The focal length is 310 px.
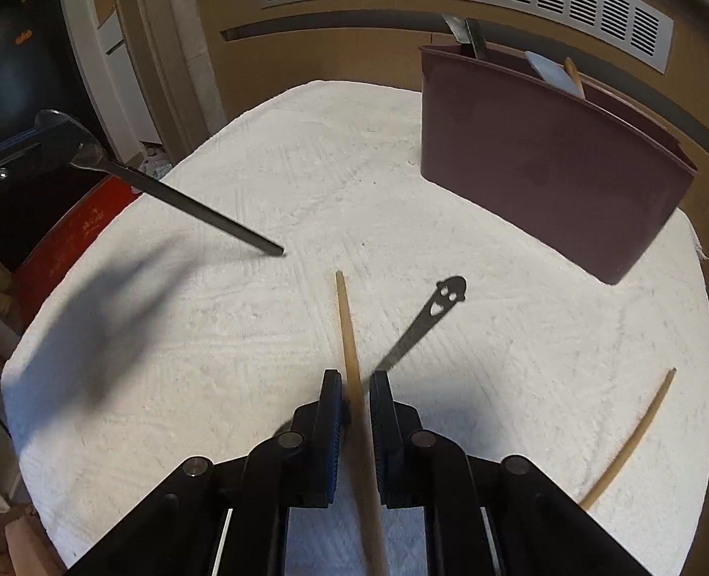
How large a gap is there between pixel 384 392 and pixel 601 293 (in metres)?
0.162

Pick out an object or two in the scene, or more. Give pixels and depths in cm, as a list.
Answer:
- brown holder (557, 174): 14.4 cm
- wooden chopstick (351, 340): 15.1 cm
- thin metal utensil (431, 315): 15.6 cm
- white towel (235, 320): 16.2 cm

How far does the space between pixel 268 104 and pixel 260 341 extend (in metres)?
0.331

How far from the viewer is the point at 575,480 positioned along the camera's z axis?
3.78 inches

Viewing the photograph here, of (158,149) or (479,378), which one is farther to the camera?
(158,149)

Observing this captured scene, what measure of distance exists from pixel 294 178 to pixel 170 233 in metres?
0.110

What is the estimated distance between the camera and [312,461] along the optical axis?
72 mm

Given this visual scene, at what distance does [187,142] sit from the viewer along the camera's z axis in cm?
57.5

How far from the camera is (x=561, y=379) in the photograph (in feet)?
0.418

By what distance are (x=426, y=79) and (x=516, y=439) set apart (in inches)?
8.26

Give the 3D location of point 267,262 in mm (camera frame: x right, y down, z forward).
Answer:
(-53, -16, 185)

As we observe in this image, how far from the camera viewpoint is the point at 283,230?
20.0 centimetres

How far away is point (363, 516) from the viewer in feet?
0.333

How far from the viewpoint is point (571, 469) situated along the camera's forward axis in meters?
0.100

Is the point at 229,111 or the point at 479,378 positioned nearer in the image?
the point at 479,378

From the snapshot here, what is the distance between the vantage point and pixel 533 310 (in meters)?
0.152

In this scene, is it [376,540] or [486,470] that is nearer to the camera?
[486,470]

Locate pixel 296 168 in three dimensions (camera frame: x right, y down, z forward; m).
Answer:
(-0.048, -0.100, 0.245)
